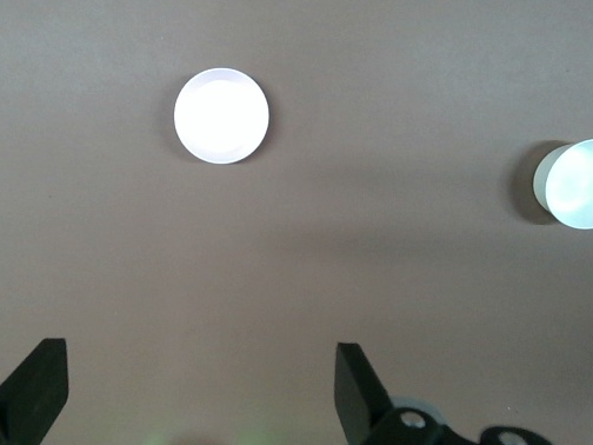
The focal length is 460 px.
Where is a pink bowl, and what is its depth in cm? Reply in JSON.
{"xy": [221, 117], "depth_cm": 61.4}
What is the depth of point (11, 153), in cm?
63.4
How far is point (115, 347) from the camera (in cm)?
68.9
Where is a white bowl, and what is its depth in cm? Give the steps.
Pixel: (573, 184)
Opposite edges: (568, 144), (568, 226)
Apparent span = 226 - 144 = 82 px
True span ≈ 10.5 cm
Distance from the camera = focal length × true span / apparent span = 460 × 10.5 / 82 = 58.9 cm
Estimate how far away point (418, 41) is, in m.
0.595
